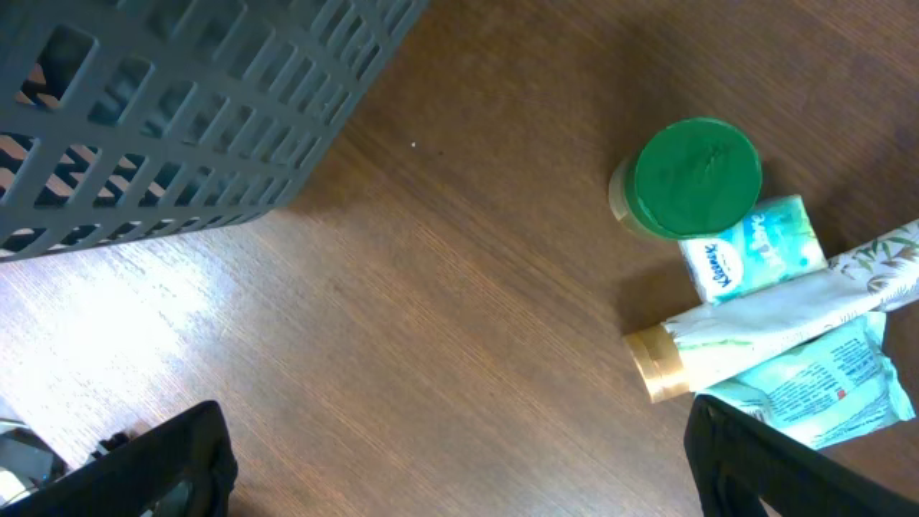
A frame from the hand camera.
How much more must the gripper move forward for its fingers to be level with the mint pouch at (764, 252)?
approx. 19.9 centimeters

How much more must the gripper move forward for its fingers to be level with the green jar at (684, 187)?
approx. 17.3 centimeters

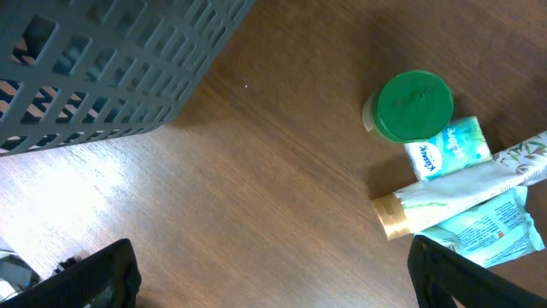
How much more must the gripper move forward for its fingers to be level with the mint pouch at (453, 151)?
approx. 19.9 centimeters

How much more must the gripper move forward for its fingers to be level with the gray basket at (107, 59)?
approx. 12.0 centimeters

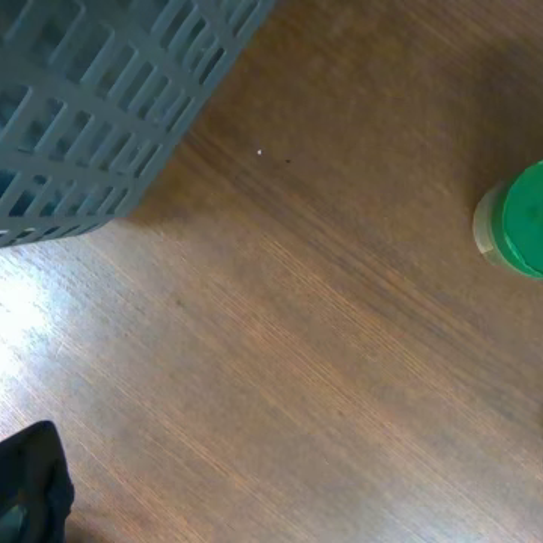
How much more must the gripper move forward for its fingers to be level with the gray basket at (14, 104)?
approx. 12.4 centimeters

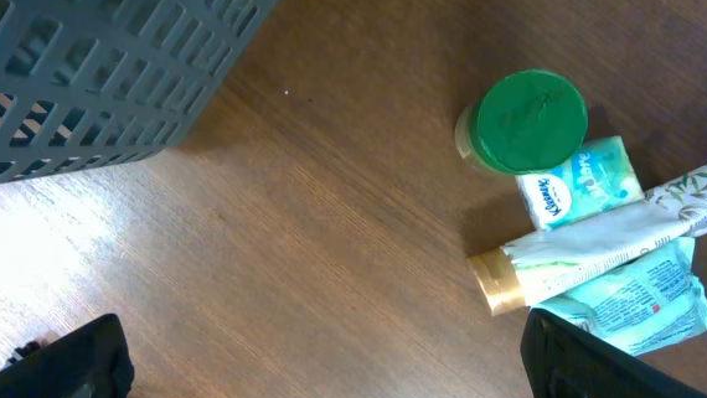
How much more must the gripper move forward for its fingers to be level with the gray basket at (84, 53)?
approx. 12.2 centimeters

